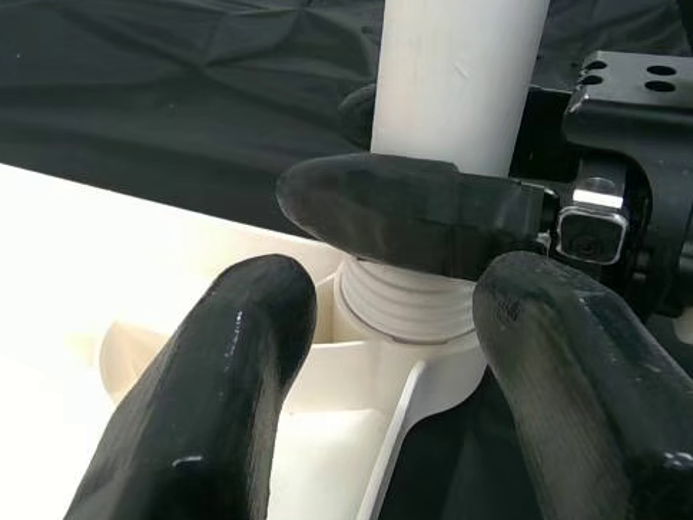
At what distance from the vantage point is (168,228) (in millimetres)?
215

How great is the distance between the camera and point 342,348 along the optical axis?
168 millimetres

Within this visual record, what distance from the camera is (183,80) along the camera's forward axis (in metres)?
0.358

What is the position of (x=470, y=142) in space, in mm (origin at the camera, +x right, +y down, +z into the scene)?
(28, -27, 130)

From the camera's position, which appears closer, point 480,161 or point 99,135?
point 480,161

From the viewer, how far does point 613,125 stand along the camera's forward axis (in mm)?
113

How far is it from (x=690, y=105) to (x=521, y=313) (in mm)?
60

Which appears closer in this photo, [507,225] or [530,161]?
[507,225]

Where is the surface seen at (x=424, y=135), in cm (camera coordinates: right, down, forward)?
(1.8, -2.8, 13.1)

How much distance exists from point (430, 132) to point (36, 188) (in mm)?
171

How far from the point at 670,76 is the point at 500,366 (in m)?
0.075

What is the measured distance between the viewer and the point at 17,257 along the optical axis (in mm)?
227

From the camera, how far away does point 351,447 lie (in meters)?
0.169

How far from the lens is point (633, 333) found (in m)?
0.069

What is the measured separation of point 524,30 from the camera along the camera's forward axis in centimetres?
12.0

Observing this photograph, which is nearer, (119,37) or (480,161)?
(480,161)

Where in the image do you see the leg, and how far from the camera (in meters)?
(467,40), 0.119 meters

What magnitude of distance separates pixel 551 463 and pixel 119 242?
0.623ft
